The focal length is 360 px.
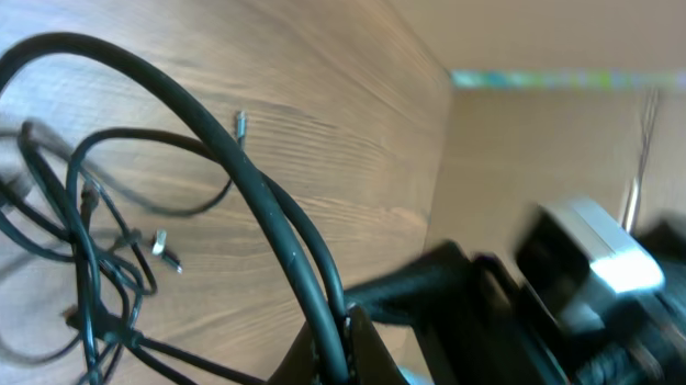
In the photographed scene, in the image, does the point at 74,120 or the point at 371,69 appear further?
the point at 371,69

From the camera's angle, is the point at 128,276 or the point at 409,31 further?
the point at 409,31

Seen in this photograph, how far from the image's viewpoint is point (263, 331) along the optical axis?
52.5cm

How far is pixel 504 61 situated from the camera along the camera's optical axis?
848mm

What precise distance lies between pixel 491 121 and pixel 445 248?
852mm

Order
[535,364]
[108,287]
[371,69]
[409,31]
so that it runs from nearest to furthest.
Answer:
[535,364]
[108,287]
[371,69]
[409,31]

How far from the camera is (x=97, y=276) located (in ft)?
1.058

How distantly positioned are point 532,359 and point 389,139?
614 mm

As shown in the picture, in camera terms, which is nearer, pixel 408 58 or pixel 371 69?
pixel 371 69

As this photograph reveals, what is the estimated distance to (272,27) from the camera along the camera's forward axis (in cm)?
45.3

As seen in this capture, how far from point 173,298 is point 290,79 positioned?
313 mm

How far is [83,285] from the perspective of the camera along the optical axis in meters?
0.314

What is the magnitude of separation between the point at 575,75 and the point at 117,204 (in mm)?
970

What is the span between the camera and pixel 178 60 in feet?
1.185

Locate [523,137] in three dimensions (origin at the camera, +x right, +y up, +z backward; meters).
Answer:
(0.458, 0.140, -0.903)

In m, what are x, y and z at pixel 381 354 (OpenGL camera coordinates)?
(0.007, -0.030, -0.065)

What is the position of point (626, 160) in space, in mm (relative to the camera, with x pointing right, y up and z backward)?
(631, 71, -783)

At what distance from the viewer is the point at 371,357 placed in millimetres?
65

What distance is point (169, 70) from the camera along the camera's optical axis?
35.6cm

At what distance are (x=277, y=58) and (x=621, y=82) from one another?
801 mm

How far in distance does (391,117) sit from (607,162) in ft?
1.684

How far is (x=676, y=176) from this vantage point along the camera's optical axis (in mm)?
735

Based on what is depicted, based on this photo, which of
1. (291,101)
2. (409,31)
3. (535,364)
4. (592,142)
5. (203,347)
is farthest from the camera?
(592,142)
